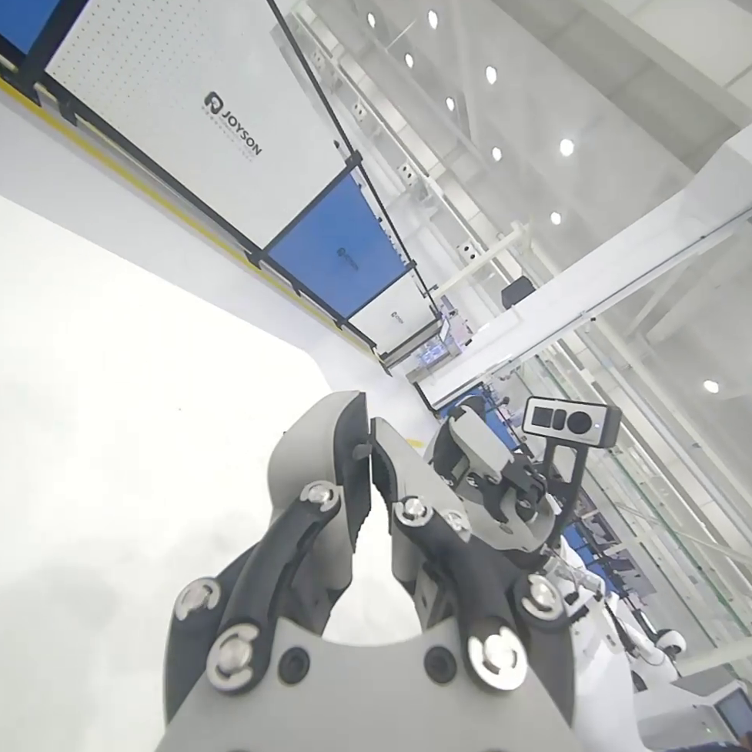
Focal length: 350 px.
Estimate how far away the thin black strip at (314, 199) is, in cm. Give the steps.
True size ≈ 85.9 cm
Edges: (263, 250), (360, 154)
Size in pixels = sqrt((360 - 263)^2 + (250 - 154)^2) = 136 px
Depth = focal length * true size / size in pixels = 350 * 85.9 / 136 = 221.1 cm
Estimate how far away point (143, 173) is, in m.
1.78
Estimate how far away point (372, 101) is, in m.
4.74
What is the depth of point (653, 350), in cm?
396.2
